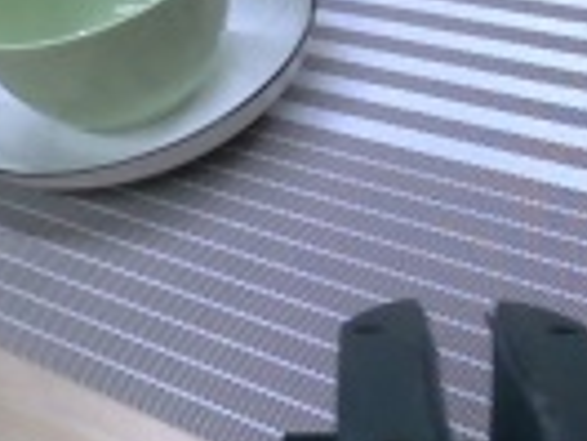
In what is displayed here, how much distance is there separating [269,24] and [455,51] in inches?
3.62

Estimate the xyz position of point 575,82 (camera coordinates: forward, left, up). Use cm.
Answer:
(40.8, -12.0, 5.8)

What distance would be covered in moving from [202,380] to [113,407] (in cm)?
3.3

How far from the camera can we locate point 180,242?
39.6 cm

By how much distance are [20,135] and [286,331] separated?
0.583 ft

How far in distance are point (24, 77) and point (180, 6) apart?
0.07 metres

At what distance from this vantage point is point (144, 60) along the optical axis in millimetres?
401

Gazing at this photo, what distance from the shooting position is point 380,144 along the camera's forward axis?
41.0cm

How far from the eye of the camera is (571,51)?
423mm

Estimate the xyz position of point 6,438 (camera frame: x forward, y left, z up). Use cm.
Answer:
(34.6, 10.1, -7.8)

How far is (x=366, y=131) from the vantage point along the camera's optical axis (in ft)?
1.37

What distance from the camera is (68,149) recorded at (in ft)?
1.45

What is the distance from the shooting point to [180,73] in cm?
42.0

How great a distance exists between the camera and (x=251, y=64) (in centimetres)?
45.9

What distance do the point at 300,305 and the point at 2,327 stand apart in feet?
0.40

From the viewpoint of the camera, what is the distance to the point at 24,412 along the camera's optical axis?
35.3 centimetres

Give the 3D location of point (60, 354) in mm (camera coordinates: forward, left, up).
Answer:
(369, 87, -51)

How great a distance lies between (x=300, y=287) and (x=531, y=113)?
0.12 meters
